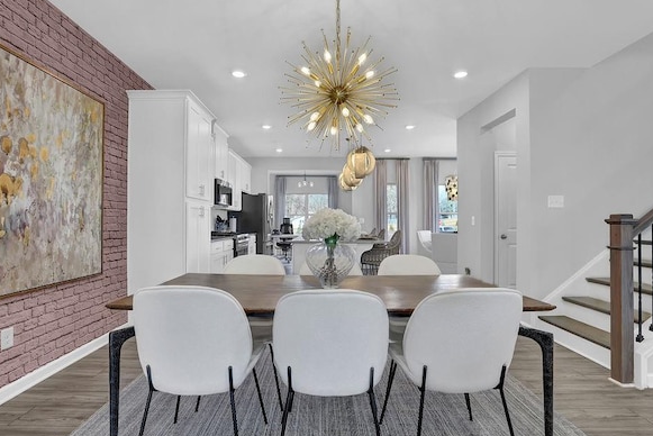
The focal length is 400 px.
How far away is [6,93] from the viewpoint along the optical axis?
2363 mm

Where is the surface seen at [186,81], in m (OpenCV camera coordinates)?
(-1.51, -1.46, 4.28)

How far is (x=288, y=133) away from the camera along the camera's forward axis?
22.7 ft

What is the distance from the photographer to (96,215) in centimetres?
337

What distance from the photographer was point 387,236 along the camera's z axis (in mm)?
9570

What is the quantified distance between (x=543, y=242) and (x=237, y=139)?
17.9 ft

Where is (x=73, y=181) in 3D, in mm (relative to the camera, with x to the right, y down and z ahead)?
(-1941, -280, 3053)

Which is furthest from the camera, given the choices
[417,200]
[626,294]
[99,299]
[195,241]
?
[417,200]

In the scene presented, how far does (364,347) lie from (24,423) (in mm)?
1916

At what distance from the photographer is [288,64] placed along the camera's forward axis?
3.87 meters

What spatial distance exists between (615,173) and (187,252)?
433 cm

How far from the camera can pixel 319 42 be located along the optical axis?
3442mm

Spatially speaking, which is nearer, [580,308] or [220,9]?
[220,9]

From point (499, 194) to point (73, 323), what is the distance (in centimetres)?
505

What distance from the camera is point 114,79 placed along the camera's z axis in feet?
12.1

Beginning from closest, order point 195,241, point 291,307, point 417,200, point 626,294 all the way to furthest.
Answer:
1. point 291,307
2. point 626,294
3. point 195,241
4. point 417,200

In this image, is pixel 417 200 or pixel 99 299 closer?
pixel 99 299

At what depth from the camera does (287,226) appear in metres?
9.63

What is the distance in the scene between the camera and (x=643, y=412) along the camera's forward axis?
7.34 ft

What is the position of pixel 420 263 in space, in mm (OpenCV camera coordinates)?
(671, 324, 2842)

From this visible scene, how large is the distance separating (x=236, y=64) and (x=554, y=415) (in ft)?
12.2

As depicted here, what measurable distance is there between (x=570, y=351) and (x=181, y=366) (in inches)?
127

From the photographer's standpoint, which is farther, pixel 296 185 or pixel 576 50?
pixel 296 185
